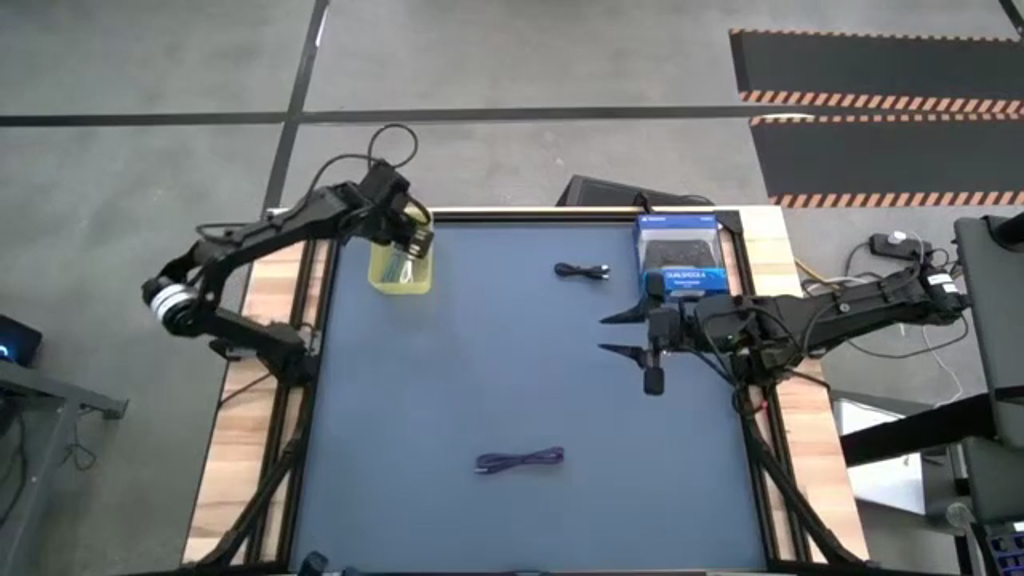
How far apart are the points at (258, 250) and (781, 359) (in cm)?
86.1
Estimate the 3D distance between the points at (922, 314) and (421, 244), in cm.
79.4
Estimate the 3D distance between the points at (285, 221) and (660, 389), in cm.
59.6
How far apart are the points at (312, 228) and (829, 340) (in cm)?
85.2
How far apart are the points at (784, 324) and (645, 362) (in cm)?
20.1
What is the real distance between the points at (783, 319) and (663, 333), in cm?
17.9
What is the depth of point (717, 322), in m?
0.673
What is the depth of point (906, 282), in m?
0.712
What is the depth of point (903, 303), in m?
0.710
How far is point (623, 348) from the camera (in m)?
0.781
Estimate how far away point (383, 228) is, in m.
0.903
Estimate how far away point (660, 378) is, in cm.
73.9
